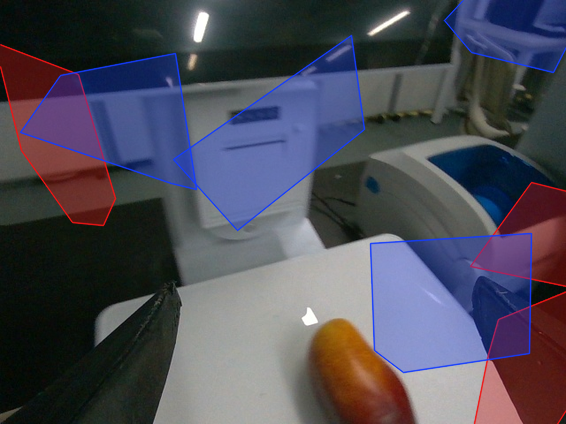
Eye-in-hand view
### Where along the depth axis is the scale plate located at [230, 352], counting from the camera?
31.6 cm

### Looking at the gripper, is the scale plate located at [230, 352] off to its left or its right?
left

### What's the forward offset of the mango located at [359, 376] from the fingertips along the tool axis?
8.5 cm

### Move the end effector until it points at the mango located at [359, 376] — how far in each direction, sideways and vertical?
4.0 cm to the right, then 15.5 cm down

